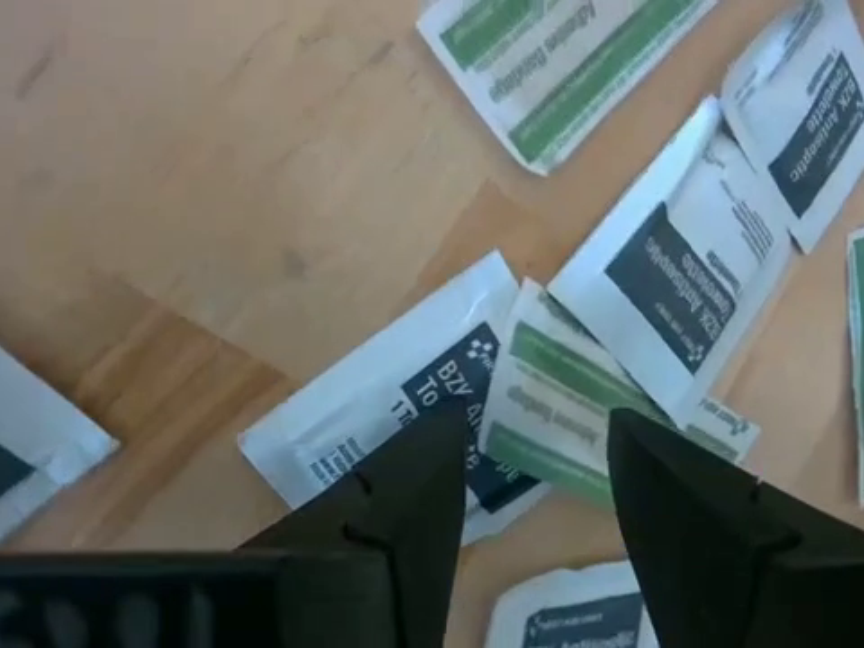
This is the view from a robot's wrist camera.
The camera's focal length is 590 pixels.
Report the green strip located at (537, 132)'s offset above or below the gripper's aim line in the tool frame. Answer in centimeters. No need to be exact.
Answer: up by 5 centimeters
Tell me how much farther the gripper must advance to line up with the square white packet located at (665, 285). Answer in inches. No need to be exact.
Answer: 1 inch
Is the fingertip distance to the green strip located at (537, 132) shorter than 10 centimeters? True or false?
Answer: true
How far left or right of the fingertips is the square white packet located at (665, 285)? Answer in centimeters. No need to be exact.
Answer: right by 3 centimeters
